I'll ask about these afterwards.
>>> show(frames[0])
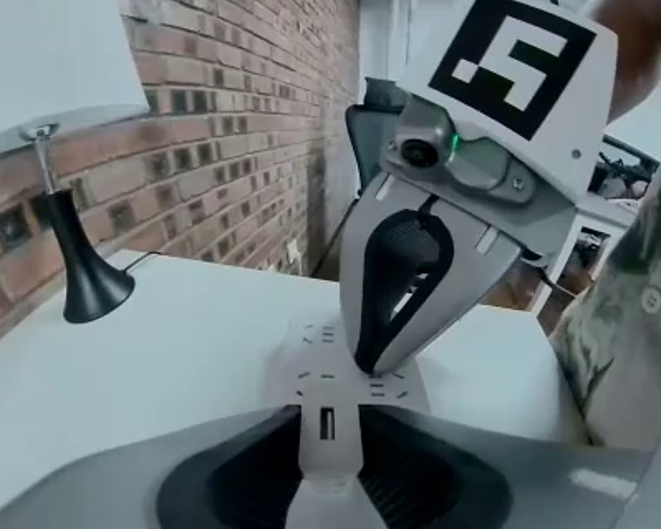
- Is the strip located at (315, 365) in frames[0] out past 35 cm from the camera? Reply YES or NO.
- NO.
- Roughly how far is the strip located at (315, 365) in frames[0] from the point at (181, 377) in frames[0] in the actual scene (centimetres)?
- Approximately 10.2 cm.
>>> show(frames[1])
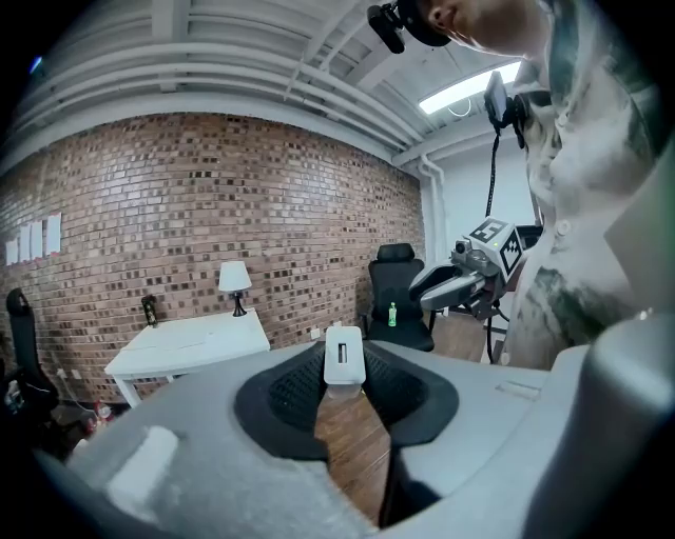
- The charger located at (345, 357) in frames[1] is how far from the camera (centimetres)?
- Approximately 9.0 cm.
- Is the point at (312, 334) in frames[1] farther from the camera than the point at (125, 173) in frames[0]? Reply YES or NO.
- YES.
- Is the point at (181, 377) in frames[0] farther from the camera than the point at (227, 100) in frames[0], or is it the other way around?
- The point at (227, 100) in frames[0].
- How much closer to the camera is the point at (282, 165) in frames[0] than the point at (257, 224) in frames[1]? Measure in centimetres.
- 15.2 cm.
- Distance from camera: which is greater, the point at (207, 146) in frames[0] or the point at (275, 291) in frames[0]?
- The point at (207, 146) in frames[0].
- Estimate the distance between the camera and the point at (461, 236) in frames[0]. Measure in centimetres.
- Approximately 11.2 cm.
